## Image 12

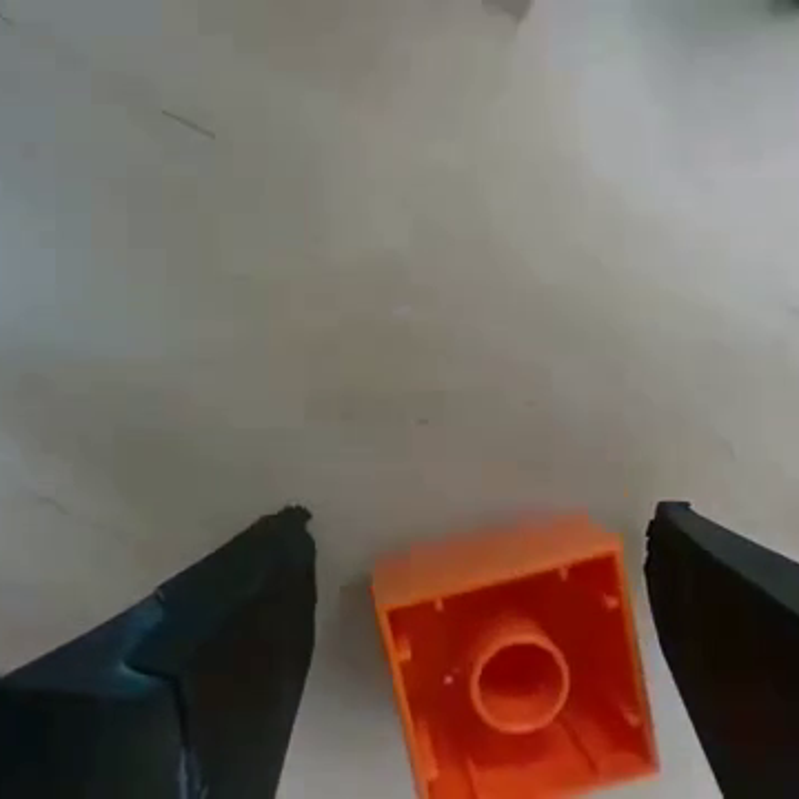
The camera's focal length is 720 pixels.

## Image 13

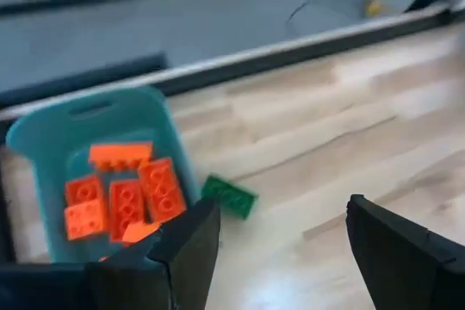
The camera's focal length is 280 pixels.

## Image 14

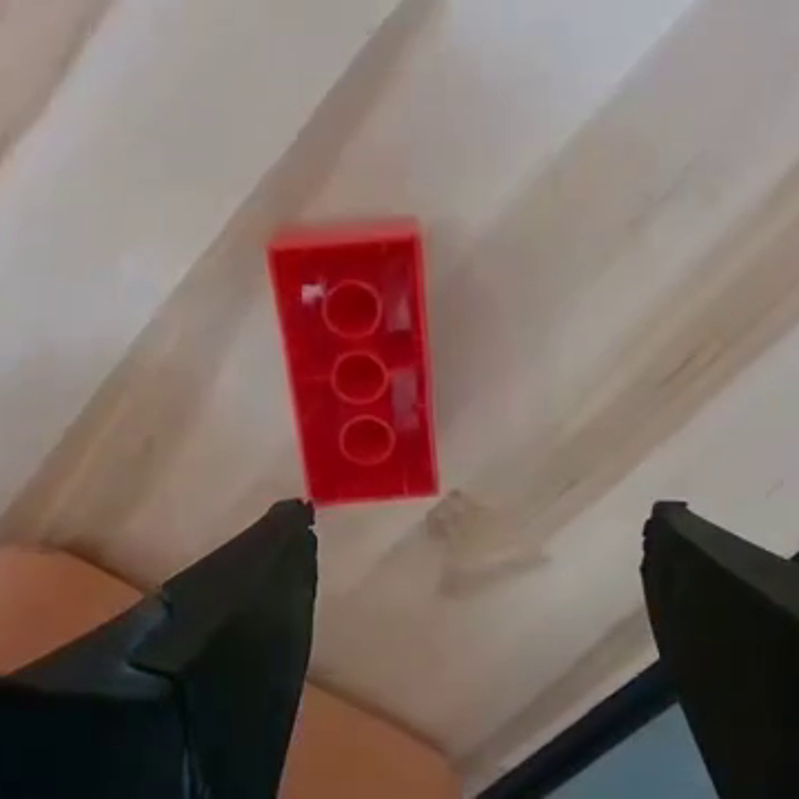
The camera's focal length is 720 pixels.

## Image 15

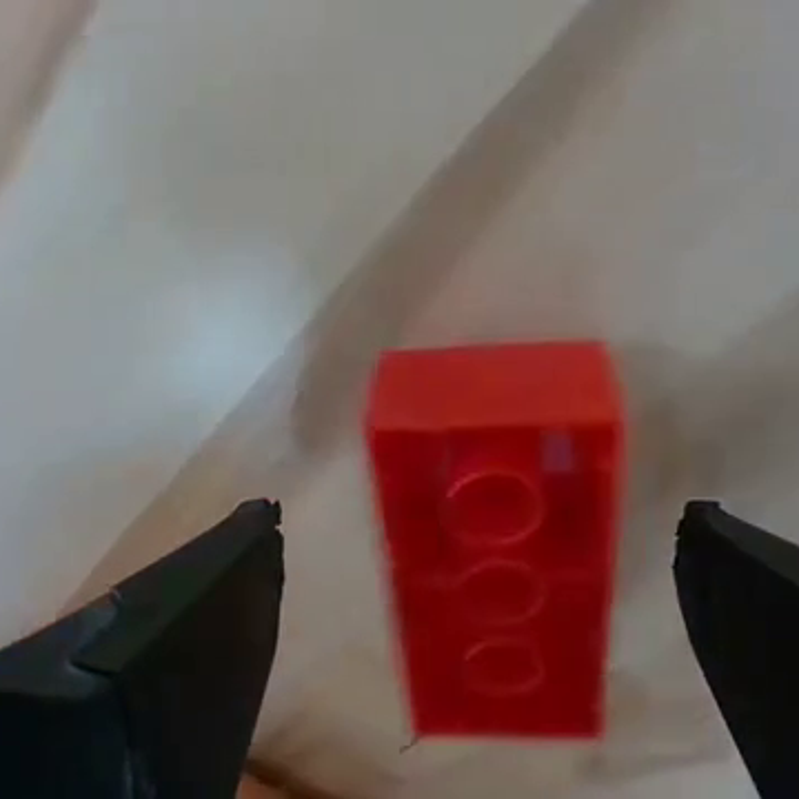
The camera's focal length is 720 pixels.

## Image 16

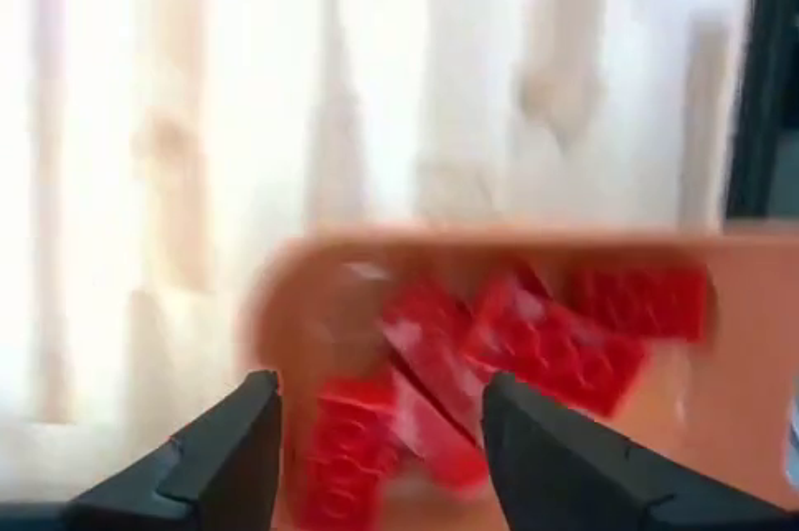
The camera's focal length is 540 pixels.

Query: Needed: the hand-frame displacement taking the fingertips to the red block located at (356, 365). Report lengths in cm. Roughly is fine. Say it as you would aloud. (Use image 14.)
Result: two centimetres left; one centimetre up; six centimetres forward
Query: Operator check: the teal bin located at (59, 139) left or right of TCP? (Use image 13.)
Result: left
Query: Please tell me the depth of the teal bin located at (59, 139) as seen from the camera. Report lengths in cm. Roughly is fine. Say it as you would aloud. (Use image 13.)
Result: thirty centimetres
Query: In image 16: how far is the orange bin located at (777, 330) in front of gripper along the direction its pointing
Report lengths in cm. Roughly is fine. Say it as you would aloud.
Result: eight centimetres
